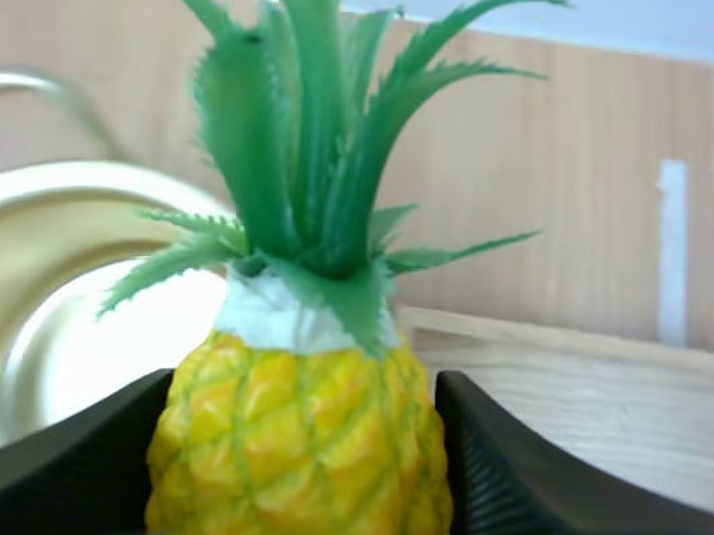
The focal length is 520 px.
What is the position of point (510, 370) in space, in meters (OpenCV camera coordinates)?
(0.067, 0.045, 0.223)

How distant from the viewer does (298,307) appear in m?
0.094

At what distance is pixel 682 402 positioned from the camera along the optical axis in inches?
8.68

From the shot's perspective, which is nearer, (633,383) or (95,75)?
(633,383)

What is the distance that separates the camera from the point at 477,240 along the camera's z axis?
243mm

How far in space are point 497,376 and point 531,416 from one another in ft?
0.073

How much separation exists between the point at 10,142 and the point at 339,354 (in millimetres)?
243

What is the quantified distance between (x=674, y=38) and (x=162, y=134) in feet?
0.858

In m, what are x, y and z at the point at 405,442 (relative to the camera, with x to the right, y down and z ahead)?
(0.009, 0.031, 0.093)

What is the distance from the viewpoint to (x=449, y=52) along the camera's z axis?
0.258 metres

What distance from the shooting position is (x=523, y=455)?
0.254ft

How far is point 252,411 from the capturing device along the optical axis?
8.8 cm

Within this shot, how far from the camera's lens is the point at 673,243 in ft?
0.792

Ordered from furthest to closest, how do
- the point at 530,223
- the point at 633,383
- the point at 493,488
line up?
the point at 530,223 > the point at 633,383 > the point at 493,488

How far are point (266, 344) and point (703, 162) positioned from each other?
251 mm

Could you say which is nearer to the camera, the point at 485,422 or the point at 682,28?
the point at 485,422

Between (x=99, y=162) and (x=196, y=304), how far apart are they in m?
0.083

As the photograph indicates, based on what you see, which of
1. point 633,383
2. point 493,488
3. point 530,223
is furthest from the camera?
point 530,223

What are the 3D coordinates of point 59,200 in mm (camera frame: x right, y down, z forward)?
(-100, -23, 175)

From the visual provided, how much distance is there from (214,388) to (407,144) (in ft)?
0.604

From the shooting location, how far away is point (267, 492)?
0.084m

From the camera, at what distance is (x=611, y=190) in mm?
246

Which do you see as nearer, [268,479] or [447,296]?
[268,479]
